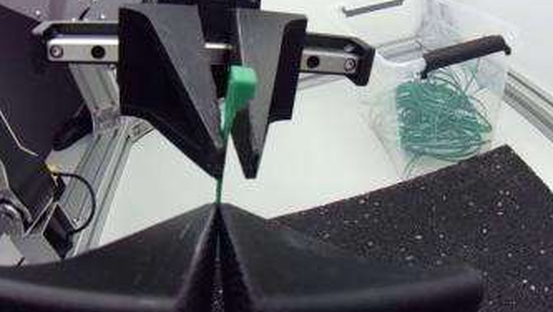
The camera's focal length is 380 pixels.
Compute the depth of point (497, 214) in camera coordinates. 36.9 cm
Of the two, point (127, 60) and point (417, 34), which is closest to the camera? Point (127, 60)
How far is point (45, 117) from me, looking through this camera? 195.8 cm
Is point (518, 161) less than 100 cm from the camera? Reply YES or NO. YES
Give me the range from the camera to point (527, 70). 52.2 cm
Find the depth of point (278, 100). 16.5 cm
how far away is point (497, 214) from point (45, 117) 229.3 cm
